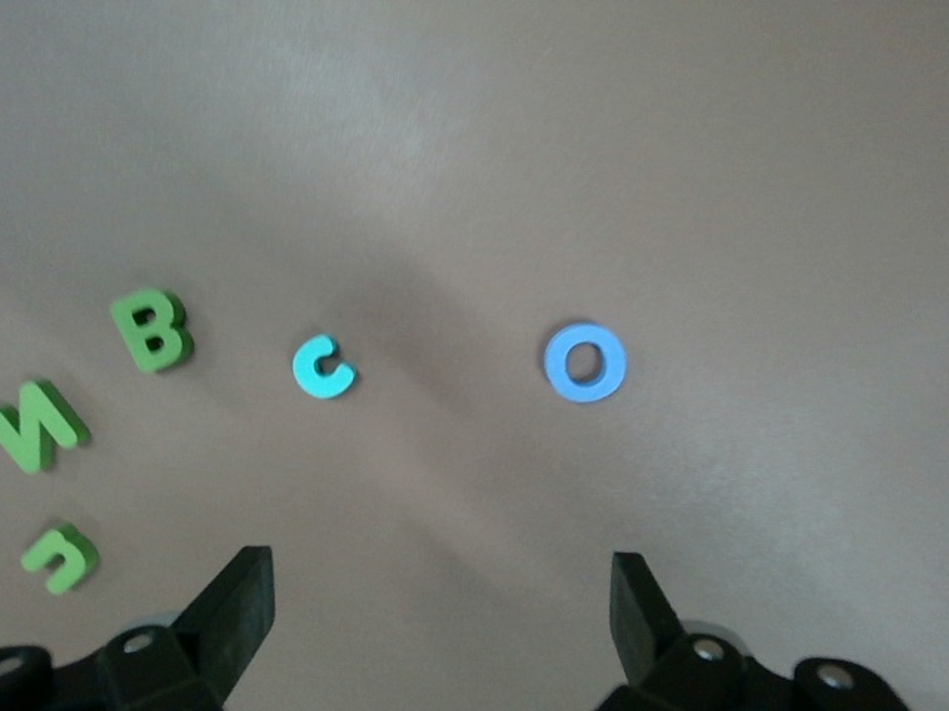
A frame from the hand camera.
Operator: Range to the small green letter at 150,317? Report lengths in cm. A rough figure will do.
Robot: 24
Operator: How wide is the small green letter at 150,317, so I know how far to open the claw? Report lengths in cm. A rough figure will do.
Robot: 3
